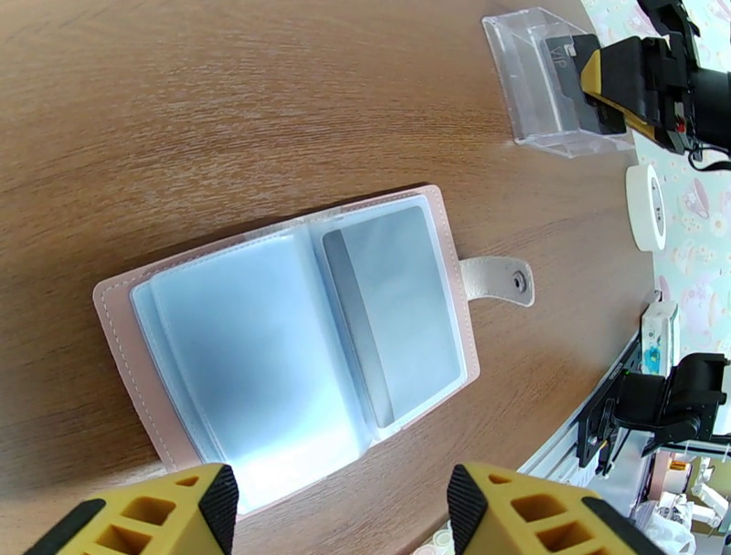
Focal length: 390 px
sensor-to-point at 667,244 distance: 0.46 m
nearer to lens (the card holder at pixel 274,347 / the point at 439,365): The card holder at pixel 274,347
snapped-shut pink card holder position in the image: No snapped-shut pink card holder visible
